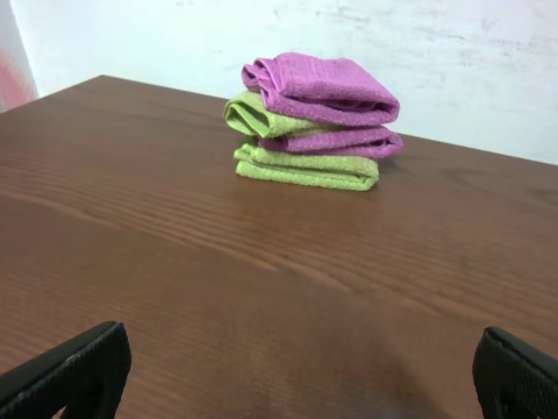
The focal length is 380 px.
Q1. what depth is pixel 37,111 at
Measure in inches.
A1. approximately 22.0 inches

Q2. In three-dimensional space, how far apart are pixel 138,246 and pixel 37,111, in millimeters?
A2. approximately 358 millimeters

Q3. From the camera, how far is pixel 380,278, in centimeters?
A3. approximately 32.1 centimeters

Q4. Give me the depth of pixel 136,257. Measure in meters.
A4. approximately 0.328 meters

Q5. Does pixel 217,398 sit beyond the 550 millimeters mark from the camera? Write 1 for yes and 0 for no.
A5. 0

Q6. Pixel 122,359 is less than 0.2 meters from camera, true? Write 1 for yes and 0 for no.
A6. 1

